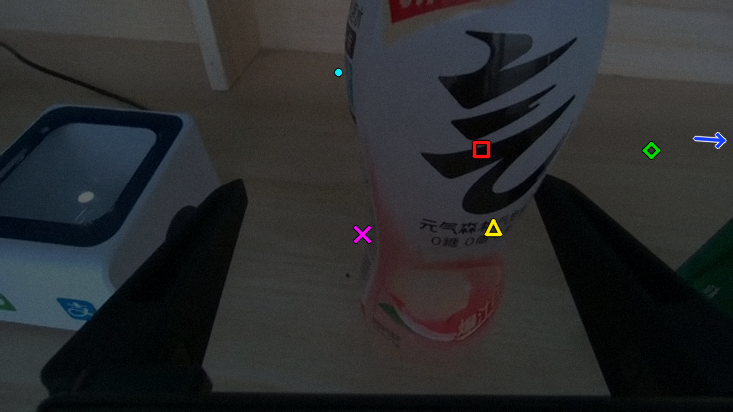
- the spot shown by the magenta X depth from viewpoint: 22.0 cm
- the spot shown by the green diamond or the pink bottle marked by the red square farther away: The spot shown by the green diamond
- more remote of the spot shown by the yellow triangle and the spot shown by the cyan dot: The spot shown by the cyan dot
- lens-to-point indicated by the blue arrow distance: 28.3 cm
